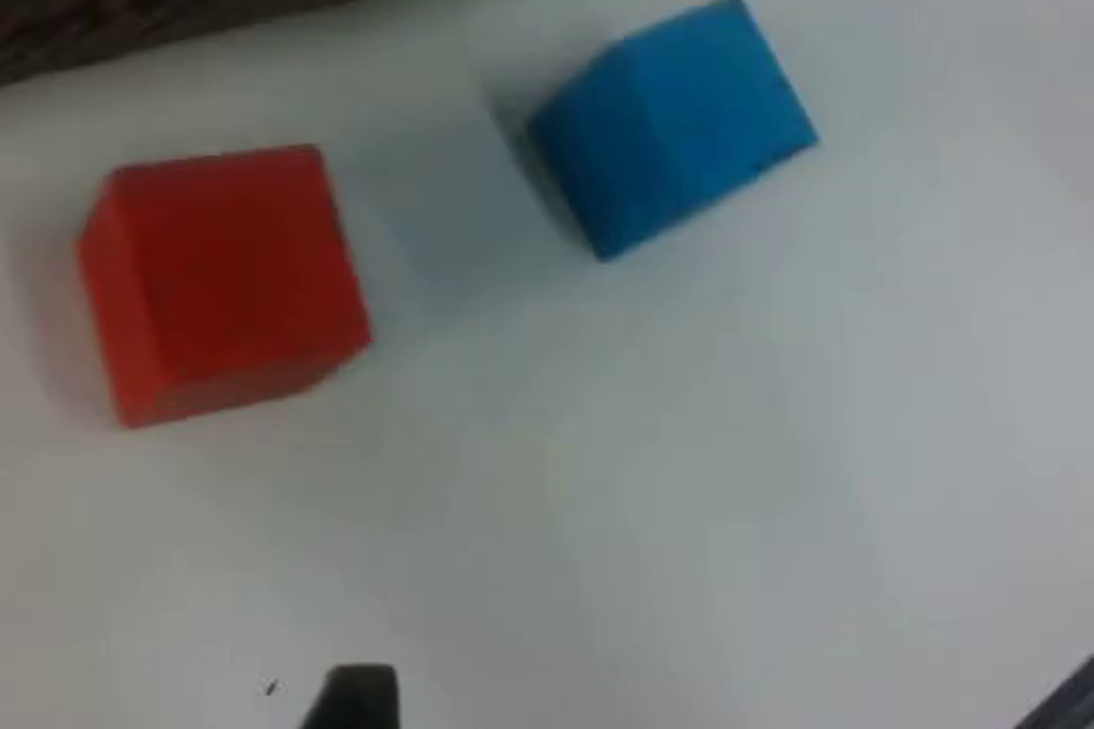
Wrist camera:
If an object at the centre and the red cube near (215, 259) were listed from left to right, would the red cube near (215, 259) be listed after or before the centre object? Answer: before
If the image were spun half a turn in its own plane, would the red cube near (215, 259) lie to the right or left of the blue cube near (685, 112)? Answer: right
If you crop this photo a little at a time from the top edge, which of the red cube near (215, 259) or the blue cube near (685, 112) gets cut off first? Answer: the blue cube
